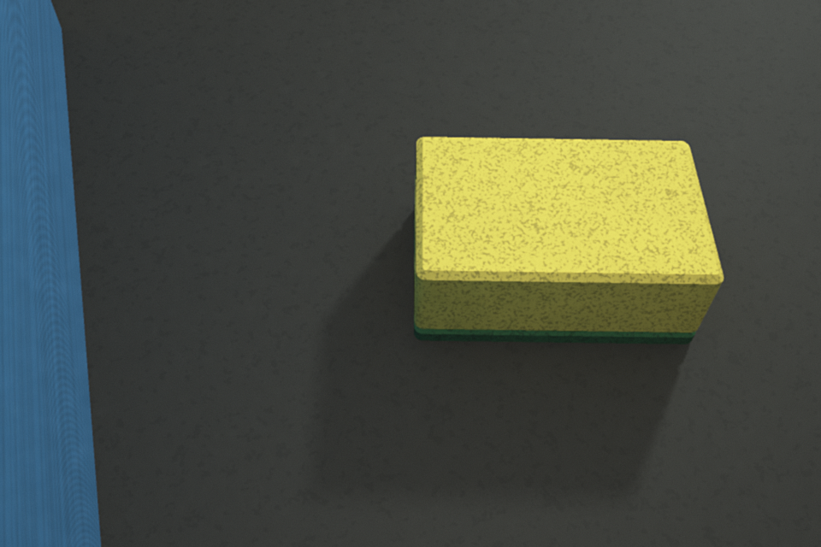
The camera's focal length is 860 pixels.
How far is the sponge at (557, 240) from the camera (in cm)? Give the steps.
Physical size ≈ 8.9 cm
Edge pixels: (414, 238), (714, 243)
Size in pixels = √((714 − 414)² + (243 − 238)²) = 300 px
Depth = focal length × physical size ÷ size in pixels = 860 × 8.9 ÷ 300 = 25.5 cm
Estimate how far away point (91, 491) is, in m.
0.238
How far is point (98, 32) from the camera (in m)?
0.364
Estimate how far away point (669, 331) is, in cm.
26.8
